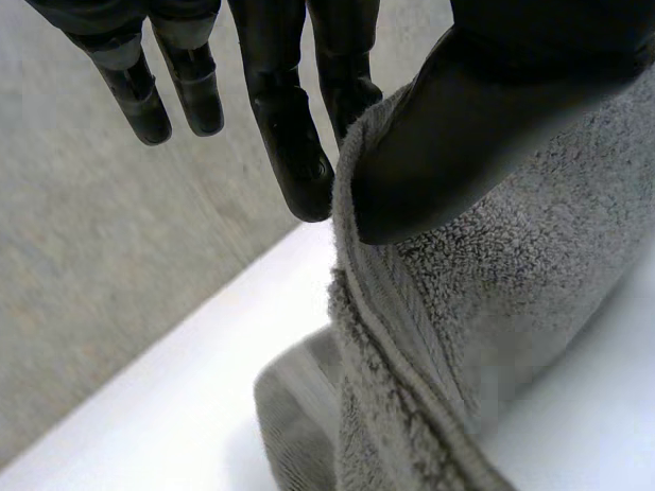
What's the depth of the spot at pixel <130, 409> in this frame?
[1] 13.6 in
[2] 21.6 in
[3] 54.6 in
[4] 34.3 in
[2] 21.6 in

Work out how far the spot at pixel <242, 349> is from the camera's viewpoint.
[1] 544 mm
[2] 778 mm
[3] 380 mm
[1] 544 mm

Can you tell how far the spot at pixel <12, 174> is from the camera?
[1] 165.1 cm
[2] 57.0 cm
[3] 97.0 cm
[2] 57.0 cm

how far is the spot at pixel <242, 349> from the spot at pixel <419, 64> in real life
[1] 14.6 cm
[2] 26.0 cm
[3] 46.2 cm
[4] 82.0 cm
[4] 82.0 cm

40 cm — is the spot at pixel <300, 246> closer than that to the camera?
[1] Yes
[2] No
[2] No

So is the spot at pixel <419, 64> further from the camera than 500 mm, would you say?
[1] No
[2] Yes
[2] Yes

